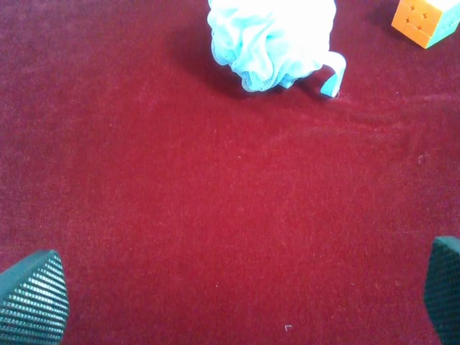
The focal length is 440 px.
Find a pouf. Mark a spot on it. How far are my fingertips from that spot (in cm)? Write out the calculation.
Where the fingertips would meet: at (245, 275), depth ≈ 12.0 cm
Pouf: at (272, 39), depth ≈ 44.7 cm
Ahead = object depth − fingertip depth = 44.7 − 12.0 = 32.7 cm
Right of the fingertips ≈ 3.7 cm
Down from the fingertips ≈ -16.4 cm
Straight-line distance = √(ahead² + right² + down²) = √(32.7² + 3.7² + (-16.4)²) = 36.8 cm
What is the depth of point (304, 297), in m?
0.37
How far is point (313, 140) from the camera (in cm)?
46.1
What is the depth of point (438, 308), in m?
0.11
